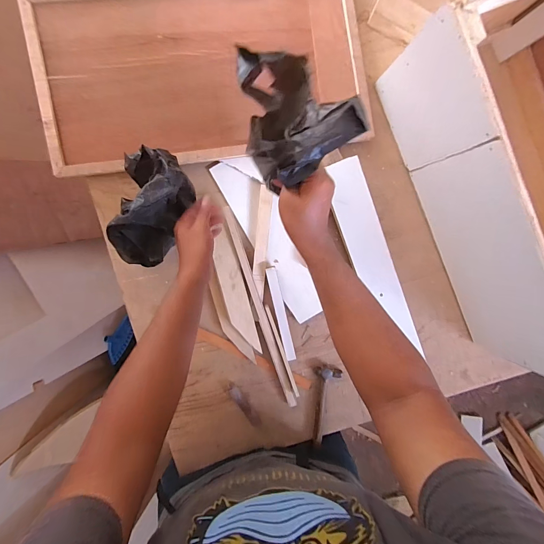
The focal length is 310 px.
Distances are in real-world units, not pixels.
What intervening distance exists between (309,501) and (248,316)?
330 mm

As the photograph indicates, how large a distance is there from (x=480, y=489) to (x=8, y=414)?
3.625ft

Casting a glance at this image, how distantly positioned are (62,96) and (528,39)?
0.865 meters

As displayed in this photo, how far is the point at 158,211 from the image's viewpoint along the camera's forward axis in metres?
0.491

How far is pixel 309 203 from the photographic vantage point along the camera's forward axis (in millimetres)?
405

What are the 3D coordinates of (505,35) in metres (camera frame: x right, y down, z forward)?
(0.448, -0.458, 0.604)

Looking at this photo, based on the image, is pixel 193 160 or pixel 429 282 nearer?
pixel 193 160

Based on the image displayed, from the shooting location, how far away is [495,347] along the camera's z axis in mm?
654

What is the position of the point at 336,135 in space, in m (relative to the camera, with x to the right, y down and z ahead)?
(0.072, -0.155, 0.349)

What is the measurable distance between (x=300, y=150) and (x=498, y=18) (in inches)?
22.94

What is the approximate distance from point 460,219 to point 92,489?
2.401ft

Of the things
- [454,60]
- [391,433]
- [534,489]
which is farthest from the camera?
[534,489]

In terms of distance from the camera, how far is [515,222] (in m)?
0.542

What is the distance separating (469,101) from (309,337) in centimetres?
49.6

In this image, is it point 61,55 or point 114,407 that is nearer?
point 114,407

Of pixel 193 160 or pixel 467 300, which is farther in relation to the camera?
pixel 467 300

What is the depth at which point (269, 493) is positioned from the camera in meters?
0.399

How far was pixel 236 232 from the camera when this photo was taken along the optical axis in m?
0.619

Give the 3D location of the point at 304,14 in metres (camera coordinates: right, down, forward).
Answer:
(0.061, -0.501, 0.586)

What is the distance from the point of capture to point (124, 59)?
21.72 inches

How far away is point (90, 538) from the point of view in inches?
10.52

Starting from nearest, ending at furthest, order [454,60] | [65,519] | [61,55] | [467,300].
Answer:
[65,519], [454,60], [61,55], [467,300]

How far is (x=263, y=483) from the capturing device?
42.8 centimetres
